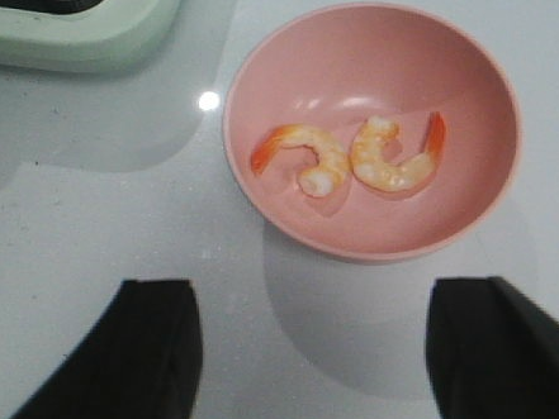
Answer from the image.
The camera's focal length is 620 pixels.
What's the spatial distance between point (326,285) and point (204,50), in cm? Roughly 16.4 cm.
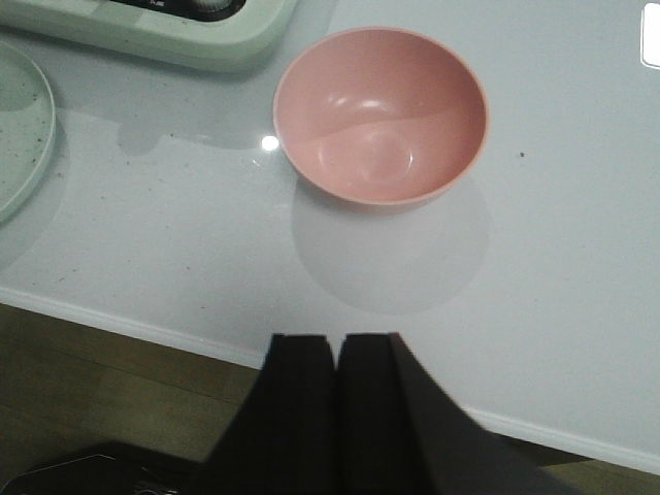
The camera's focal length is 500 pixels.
What's the spatial distance between point (433,45) and point (474,149), in cm? Roughly 8.5 cm.
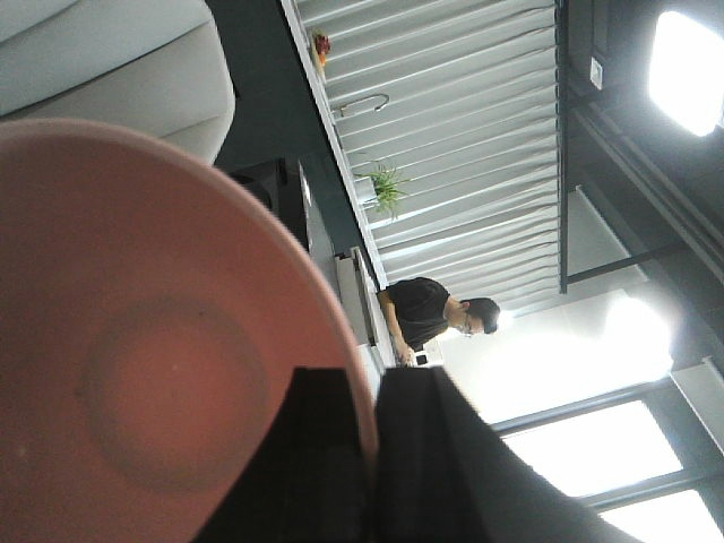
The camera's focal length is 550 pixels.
What's the spatial distance between point (106,24) and point (194,74), in cm? Roughly 22.1 cm.
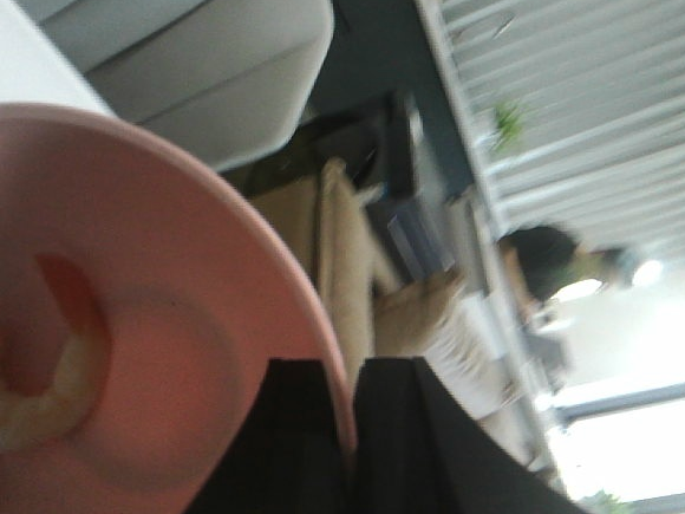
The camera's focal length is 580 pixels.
What's the spatial distance between point (354,428) and point (106,364), in cm? Roughly 10.7 cm.
